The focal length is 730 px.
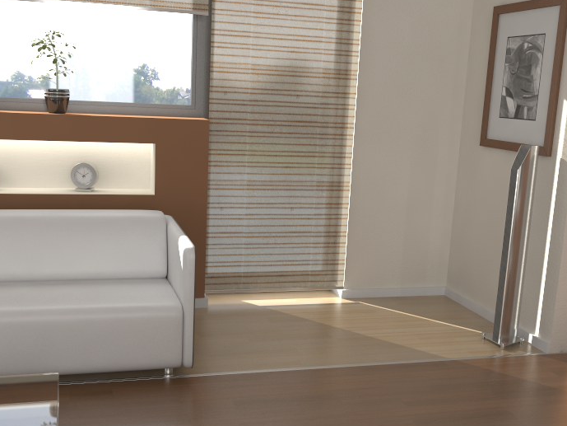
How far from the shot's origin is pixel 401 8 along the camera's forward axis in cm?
486

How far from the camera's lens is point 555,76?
4108mm

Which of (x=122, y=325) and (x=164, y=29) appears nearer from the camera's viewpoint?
(x=122, y=325)

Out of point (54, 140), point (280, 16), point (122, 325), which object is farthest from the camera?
point (280, 16)

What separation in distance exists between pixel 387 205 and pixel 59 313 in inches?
99.8

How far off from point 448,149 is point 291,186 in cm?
117

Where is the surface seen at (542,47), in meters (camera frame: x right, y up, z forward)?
(1.49, 0.95, 4.24)

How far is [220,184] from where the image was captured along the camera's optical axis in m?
4.70

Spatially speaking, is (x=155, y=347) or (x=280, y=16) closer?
(x=155, y=347)

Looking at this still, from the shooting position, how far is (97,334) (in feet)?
11.0

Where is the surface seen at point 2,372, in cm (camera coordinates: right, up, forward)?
(-126, -72, 326)

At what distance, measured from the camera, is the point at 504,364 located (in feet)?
12.9

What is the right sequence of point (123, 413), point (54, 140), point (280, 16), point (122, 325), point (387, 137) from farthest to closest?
point (387, 137)
point (280, 16)
point (54, 140)
point (122, 325)
point (123, 413)

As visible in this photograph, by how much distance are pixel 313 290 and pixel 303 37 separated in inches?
69.5

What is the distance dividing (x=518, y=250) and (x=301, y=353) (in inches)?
54.3

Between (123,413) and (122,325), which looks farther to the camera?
(122,325)

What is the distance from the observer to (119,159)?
4.67 metres

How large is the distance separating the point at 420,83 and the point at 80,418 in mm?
3155

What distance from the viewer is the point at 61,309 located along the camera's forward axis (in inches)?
130

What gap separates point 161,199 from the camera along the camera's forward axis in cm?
453

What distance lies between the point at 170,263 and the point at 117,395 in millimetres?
826

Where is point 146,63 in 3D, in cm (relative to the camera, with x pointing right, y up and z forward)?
(-88, 96, 471)

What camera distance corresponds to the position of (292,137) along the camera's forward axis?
478 cm
